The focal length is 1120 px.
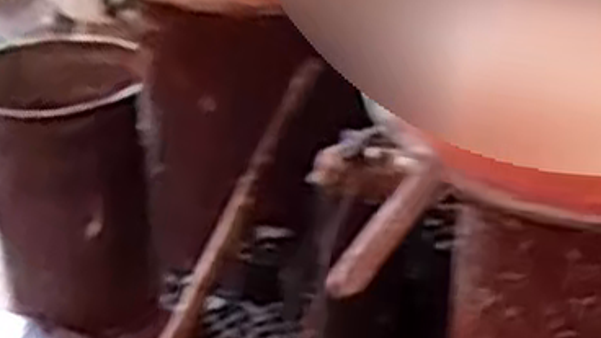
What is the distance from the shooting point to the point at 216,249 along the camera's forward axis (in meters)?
1.623

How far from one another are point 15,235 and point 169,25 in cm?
51.7

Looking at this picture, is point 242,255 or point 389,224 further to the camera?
point 242,255

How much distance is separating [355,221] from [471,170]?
434mm

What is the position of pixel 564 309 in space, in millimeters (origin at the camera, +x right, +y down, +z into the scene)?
(219, 117, 913)

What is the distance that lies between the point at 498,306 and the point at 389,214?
22.1 cm

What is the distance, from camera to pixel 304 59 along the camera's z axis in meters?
1.519

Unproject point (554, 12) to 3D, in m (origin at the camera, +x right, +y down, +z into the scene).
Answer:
(0.311, -0.193, 1.345)

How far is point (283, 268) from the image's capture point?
1579mm

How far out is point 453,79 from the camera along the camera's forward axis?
1.628 metres

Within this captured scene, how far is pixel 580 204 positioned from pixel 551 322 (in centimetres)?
15.6

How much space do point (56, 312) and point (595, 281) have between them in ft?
4.227

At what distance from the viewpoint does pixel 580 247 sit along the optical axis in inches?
34.28

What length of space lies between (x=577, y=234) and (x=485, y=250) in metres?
0.113

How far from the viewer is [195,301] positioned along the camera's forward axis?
161.2cm

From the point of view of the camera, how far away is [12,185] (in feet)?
6.177

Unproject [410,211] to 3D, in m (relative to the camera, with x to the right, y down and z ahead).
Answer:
(0.077, 0.030, 0.779)

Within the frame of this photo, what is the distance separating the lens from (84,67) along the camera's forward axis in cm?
191.6

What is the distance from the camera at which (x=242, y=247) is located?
159.9cm
